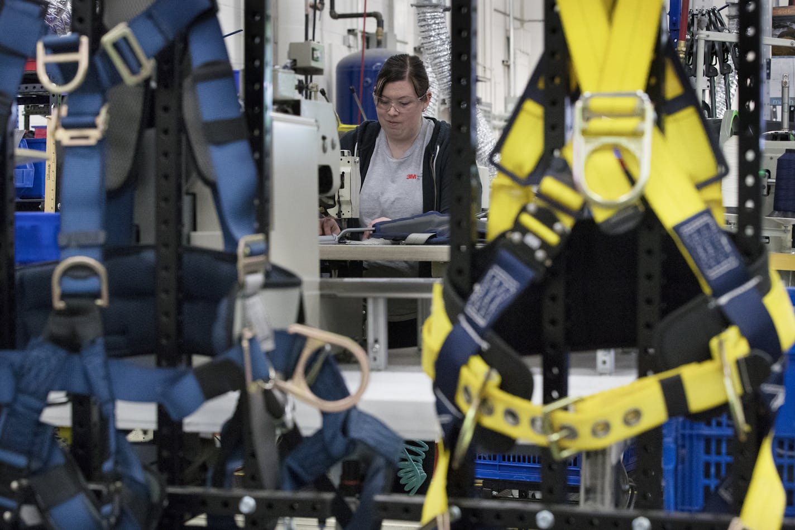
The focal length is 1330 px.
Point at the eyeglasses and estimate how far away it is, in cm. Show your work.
Location: (397, 103)
Edges: (375, 103), (425, 98)
Size in the image = √((425 − 375)² + (103 − 98)²) = 50 px
True size ≈ 14.0 cm
Depth = focal length × true size / size in the image = 1330 × 14.0 / 50 = 372.4 cm
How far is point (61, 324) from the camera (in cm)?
214.3
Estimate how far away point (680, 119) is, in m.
2.05
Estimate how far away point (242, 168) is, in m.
2.16
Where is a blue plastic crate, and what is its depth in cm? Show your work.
Location: (532, 466)
Edges: (474, 469), (633, 462)
Size in the image = √((633 − 474)² + (469 − 462)²) = 159 px
True size ≈ 35.2 cm
Depth = focal length × true size / size in the image = 1330 × 35.2 / 159 = 294.4 cm
